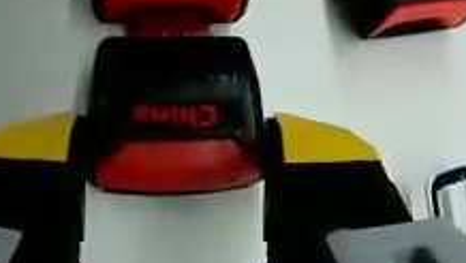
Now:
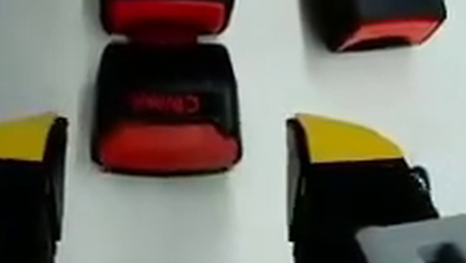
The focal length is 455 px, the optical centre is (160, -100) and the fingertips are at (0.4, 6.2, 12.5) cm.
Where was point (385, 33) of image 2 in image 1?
[422, 15]
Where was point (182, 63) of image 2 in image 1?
[193, 59]
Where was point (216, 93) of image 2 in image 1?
[235, 99]
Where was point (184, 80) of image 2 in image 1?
[194, 84]
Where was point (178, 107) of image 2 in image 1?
[191, 120]
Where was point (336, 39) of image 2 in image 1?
[367, 24]
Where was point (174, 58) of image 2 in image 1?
[180, 57]
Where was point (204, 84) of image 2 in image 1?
[218, 89]
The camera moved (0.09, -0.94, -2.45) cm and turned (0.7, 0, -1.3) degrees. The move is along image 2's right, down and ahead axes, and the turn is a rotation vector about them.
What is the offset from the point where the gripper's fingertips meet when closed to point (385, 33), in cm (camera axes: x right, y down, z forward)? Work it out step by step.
In image 1: (422, 15)
Lens distortion: too large to triangulate
Depth ≈ 16.5 cm
Right of the camera ≈ 9.2 cm
Down from the camera ≈ 5.4 cm
Offset = (right, down, depth) - fingertips = (9.2, 5.4, 16.5) - (0.4, 6.2, 12.5) = (8.8, -0.8, 4.0) cm
Is that point where the fingertips would close? no
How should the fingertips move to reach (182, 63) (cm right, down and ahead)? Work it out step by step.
In image 1: (193, 59)
Lens distortion: small
Without the rotation = (193, 59) rotated by (-0.7, 0, 1.3) degrees = (189, 66)
Disparity in x = 189 - 182 = 7 px, too small to triangulate
Depth ≈ 15.0 cm
Right of the camera ≈ 0.8 cm
Down from the camera ≈ 5.6 cm
Offset = (right, down, depth) - fingertips = (0.8, 5.6, 15.0) - (0.4, 6.2, 12.5) = (0.4, -0.6, 2.5) cm
Is that point where the fingertips would close? no
